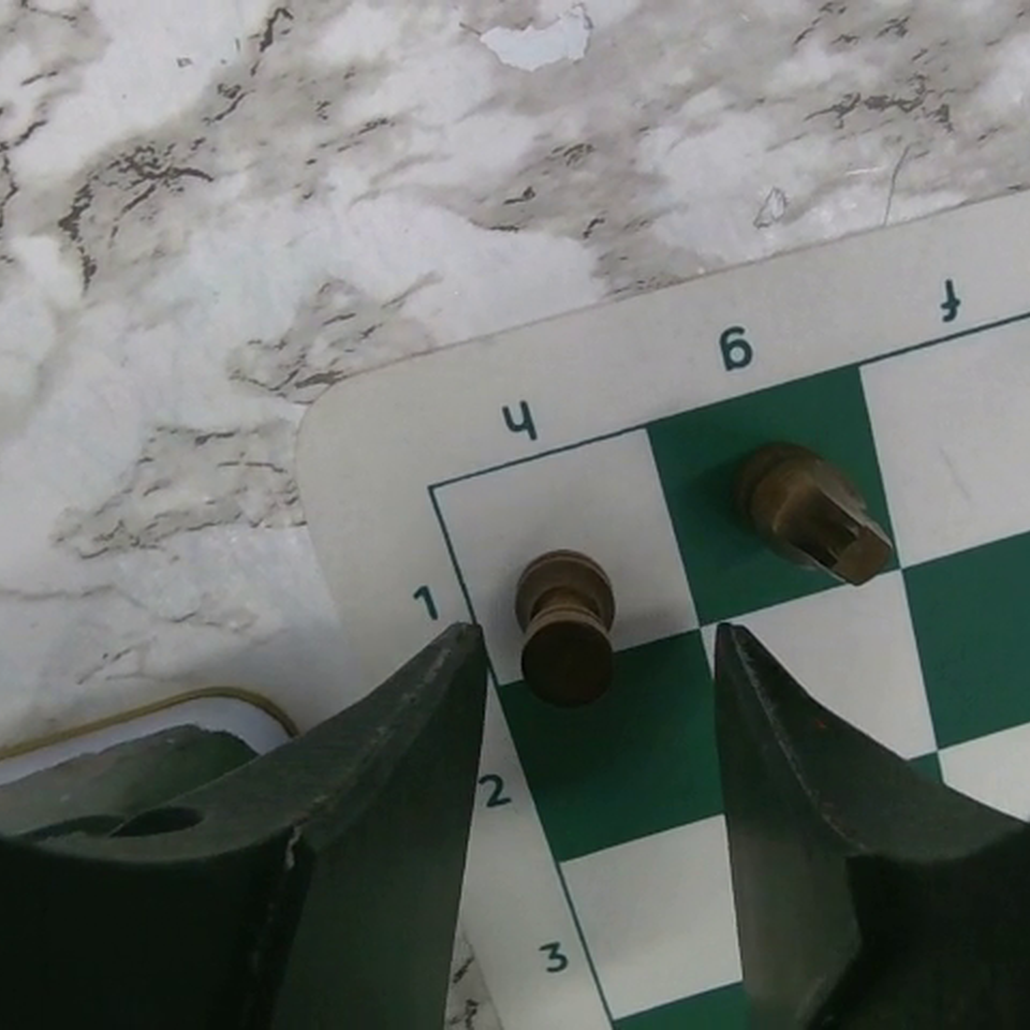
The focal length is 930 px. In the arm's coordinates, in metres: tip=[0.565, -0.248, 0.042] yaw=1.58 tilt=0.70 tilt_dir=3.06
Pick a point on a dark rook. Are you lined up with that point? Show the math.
Dark rook: at (563, 623)
Where the gripper would land if lowered straight down: (598, 643)
Error right in the image ≈ -0.005 m
Error up in the image ≈ 0.008 m
Image right, in the arm's axes = (cos(yaw), sin(yaw)) = (cos(1.58), sin(1.58)) = (-0.009, 1.000)
Image up, in the arm's axes = (-sin(yaw), cos(yaw)) = (-1.000, -0.009)
Move = error right × image right + error up × image up = -0.005 × (-0.009, 1.000) + 0.008 × (-1.000, -0.009) = (-0.008, -0.005) m
Target = tip + move = (0.565, -0.248) + (-0.008, -0.005) = (0.557, -0.253) m
Length of the move = √((-0.008)² + (-0.005)²) = 0.009 m
Lined up (within 0.02 m)? 0.009 < 0.02, so yes
